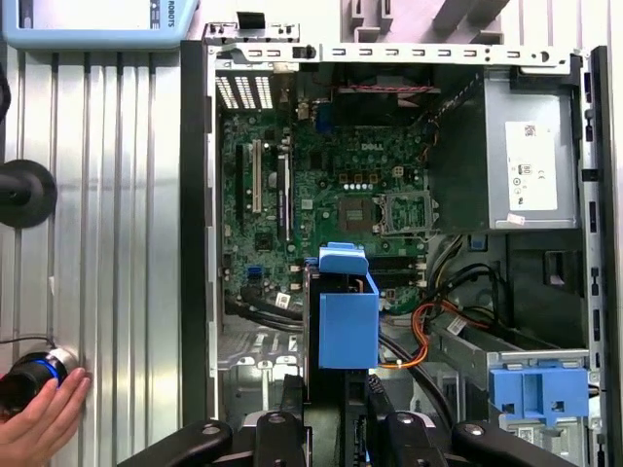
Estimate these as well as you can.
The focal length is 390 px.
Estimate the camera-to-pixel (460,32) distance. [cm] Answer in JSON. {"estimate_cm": 49.0}
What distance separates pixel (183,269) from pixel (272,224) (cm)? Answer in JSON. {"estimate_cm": 17.3}
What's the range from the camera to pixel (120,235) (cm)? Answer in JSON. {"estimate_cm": 47.0}
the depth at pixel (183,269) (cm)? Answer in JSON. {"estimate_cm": 30.1}
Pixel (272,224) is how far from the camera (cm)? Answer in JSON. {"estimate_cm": 46.0}
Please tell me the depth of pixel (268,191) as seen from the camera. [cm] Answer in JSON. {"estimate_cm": 45.9}
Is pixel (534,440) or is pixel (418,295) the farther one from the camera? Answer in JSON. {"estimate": "pixel (418,295)"}
